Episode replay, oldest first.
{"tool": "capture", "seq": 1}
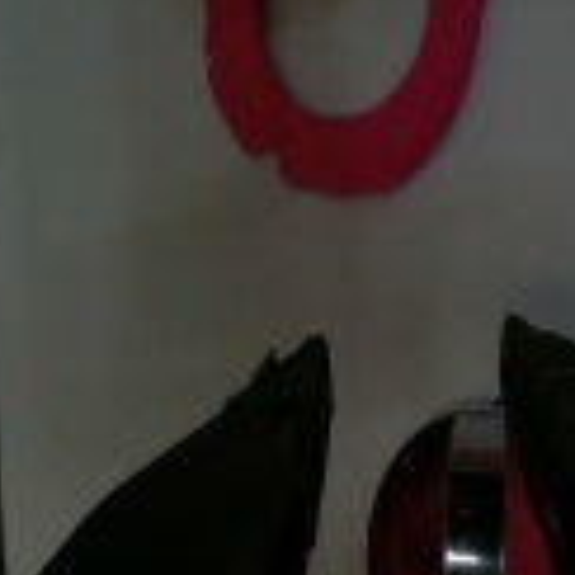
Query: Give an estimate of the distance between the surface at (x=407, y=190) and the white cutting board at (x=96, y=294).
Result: 96 mm
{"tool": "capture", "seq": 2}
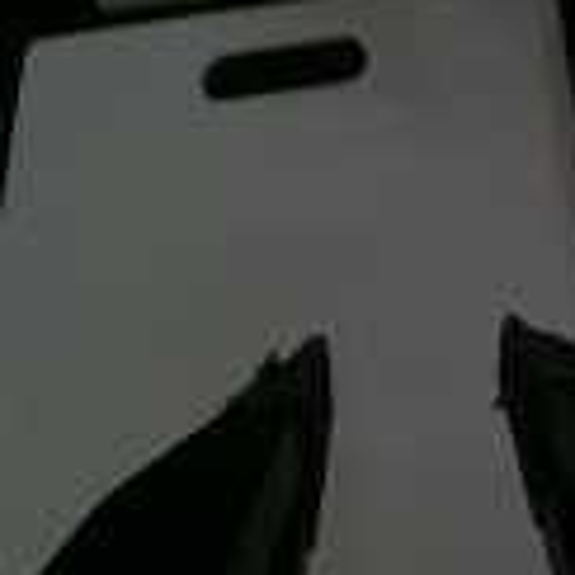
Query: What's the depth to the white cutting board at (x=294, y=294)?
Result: 308 mm
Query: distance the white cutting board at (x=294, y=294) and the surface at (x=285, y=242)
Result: 20 mm
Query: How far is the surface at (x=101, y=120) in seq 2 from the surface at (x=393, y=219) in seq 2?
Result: 152 mm
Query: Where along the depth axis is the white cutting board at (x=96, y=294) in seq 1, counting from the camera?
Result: 229 mm
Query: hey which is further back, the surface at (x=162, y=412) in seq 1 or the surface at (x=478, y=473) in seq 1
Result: the surface at (x=162, y=412) in seq 1
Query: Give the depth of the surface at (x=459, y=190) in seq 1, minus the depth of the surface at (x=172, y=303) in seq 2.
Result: -121 mm
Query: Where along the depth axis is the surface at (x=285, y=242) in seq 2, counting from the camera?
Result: 318 mm
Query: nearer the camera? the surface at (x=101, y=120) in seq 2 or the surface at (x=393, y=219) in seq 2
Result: the surface at (x=393, y=219) in seq 2
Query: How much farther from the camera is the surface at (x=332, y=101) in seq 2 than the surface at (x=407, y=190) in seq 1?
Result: 139 mm
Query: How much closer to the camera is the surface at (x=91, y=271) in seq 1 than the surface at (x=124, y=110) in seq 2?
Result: 138 mm
